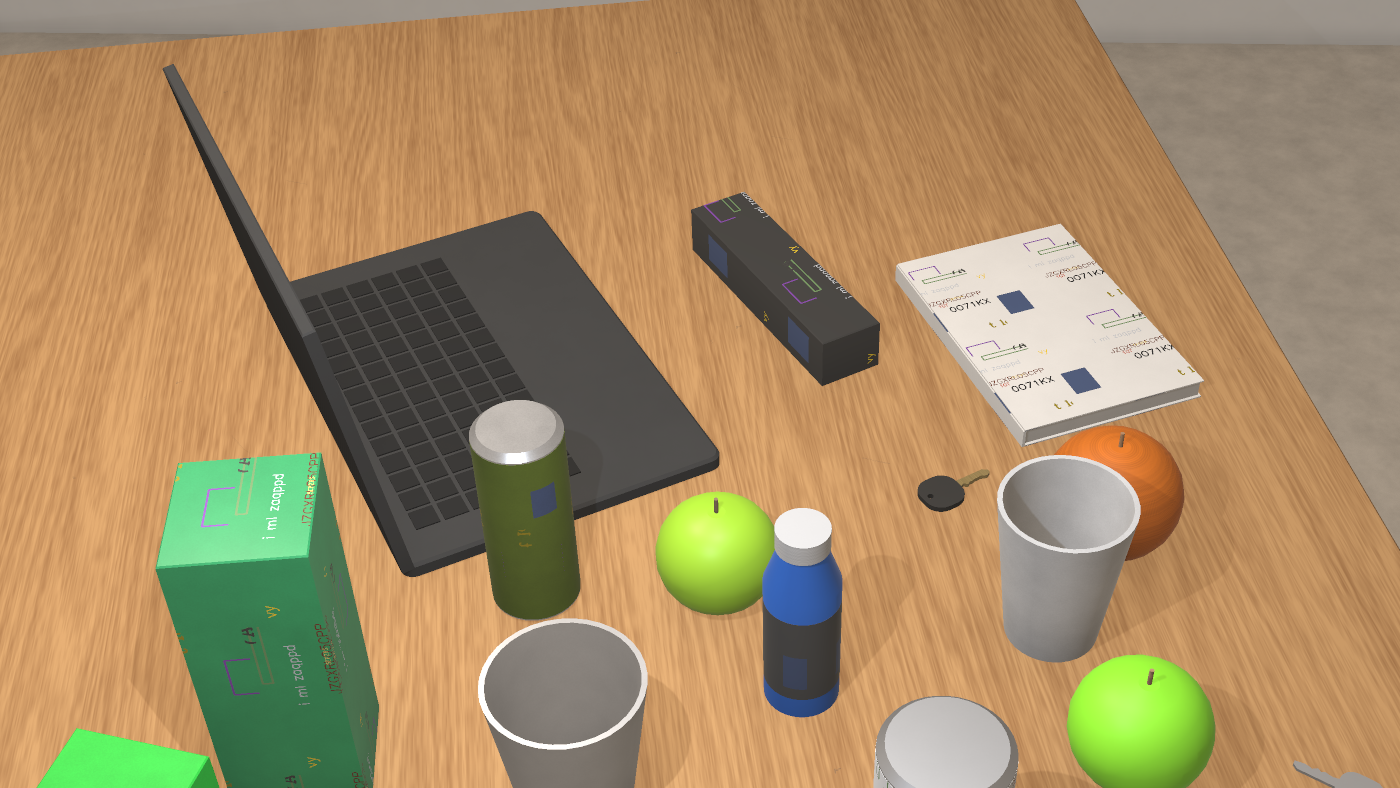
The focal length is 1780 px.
Let me know the depth of the point at column 579, row 223. Measure in m. Answer in a sentence.
The depth is 1.365 metres.

Please report the distance between the lens and the cup at column 566, row 705. Measure in m. Tell me briefly.
About 0.953 metres.

how far the point at column 1274, row 99 from the box at column 270, row 622
Measure in m. Answer in a sentence.
I get 2.677 metres.

Could you check which is nearer to the camera, the key at column 946, row 490 or the bottle at column 802, row 616? Answer in a sentence.
The bottle is closer.

Does the camera see the box at column 270, row 622 from a shorter distance than the point at column 485, row 625? (Y/N)
Y

Is it the case that the point at column 1274, row 99 is closer to the camera than the point at column 76, row 737? (Y/N)
N

